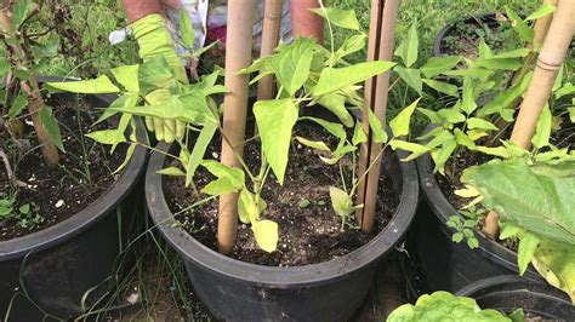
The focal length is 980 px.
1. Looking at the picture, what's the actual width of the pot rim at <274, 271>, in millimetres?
about 388 millimetres
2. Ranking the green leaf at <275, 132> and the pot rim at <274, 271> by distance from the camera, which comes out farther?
the pot rim
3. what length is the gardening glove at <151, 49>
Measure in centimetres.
about 22.7 centimetres
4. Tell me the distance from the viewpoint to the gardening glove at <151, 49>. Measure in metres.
about 1.725 metres
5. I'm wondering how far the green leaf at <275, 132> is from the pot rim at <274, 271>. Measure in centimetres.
about 32.0 centimetres
